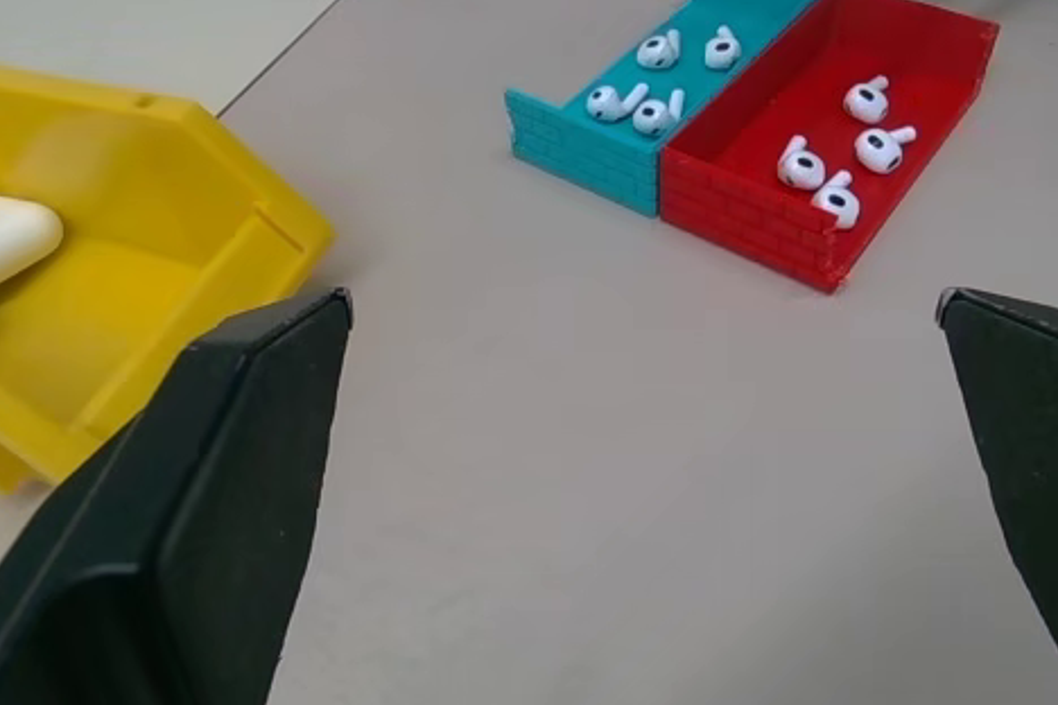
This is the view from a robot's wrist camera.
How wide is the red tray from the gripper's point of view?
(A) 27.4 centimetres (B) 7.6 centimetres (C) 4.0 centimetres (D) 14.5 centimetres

(B) 7.6 centimetres

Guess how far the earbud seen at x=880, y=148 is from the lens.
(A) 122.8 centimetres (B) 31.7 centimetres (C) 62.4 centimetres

(B) 31.7 centimetres

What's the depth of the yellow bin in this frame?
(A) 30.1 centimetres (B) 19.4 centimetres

(A) 30.1 centimetres

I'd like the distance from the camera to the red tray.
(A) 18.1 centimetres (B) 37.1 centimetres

(B) 37.1 centimetres

